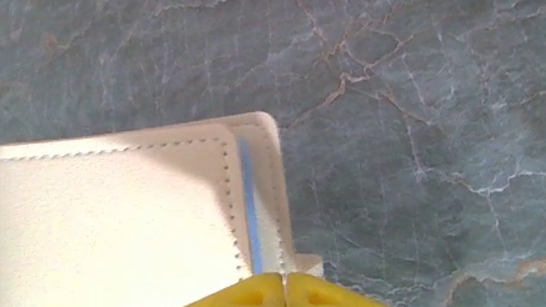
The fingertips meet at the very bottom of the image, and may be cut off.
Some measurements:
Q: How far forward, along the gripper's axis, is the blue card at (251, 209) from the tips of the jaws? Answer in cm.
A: 2.3
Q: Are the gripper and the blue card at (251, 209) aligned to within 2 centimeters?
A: yep
